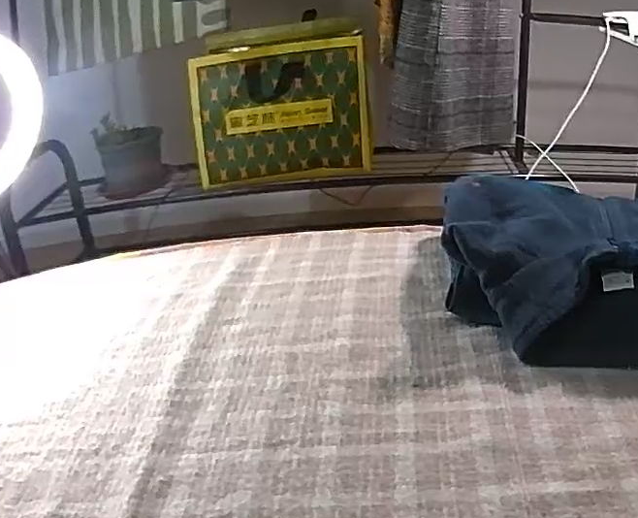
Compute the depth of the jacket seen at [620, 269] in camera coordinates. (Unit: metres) Roughly 0.394 m from the viewpoint.
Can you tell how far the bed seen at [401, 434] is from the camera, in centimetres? The camera is 34.2 cm from the bed seen at [401, 434].
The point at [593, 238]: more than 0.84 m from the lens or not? No
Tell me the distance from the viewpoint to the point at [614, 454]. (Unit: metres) 0.298 m.
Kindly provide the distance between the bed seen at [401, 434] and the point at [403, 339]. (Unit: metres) It comes to 0.109 m.
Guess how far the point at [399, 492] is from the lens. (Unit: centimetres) About 29.8 cm.
